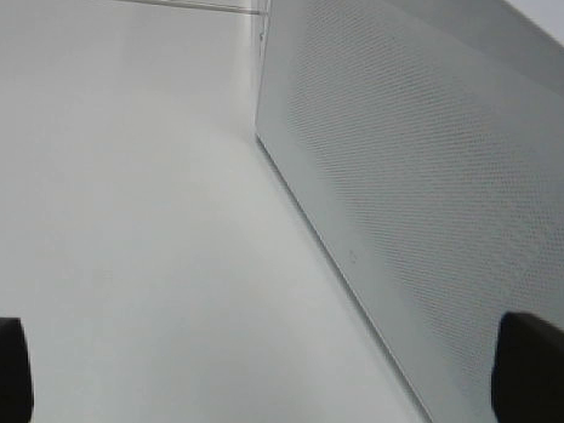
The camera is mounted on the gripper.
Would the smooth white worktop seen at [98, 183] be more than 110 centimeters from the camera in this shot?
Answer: no
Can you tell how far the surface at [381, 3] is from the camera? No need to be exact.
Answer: around 31 centimeters
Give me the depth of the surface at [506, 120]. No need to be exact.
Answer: around 26 centimeters
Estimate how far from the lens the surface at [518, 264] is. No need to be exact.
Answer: around 27 centimeters
